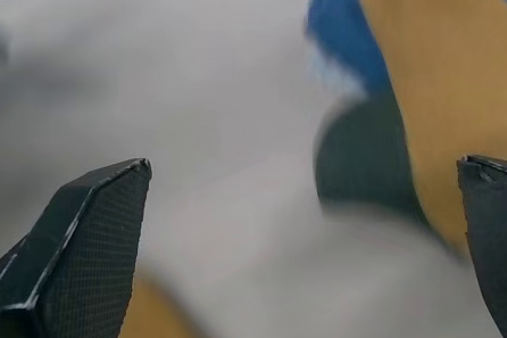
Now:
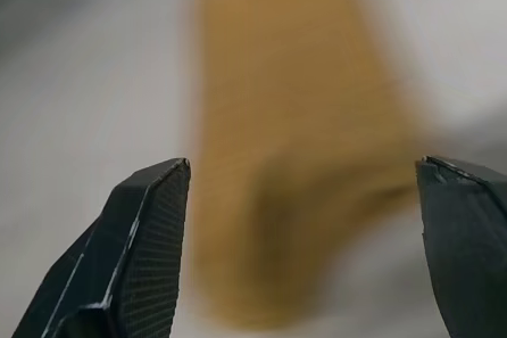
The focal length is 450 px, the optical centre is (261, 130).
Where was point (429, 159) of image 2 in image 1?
on the gripper
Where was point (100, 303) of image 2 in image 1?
on the gripper
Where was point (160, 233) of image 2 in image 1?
on the gripper
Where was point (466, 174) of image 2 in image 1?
on the gripper
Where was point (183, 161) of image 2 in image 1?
on the gripper
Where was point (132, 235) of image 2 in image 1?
on the gripper
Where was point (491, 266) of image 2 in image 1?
on the gripper
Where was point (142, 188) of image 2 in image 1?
on the gripper
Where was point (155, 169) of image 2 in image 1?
on the gripper
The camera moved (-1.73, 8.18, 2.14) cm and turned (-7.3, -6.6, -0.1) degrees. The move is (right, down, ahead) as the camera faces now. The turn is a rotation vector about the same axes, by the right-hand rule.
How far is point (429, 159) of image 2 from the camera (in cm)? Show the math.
Match in image 1: it moves with the camera, so can't triangulate
Estimated depth ≈ 10.0 cm
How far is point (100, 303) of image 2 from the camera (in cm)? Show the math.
Match in image 1: it moves with the camera, so can't triangulate
Estimated depth ≈ 5.8 cm
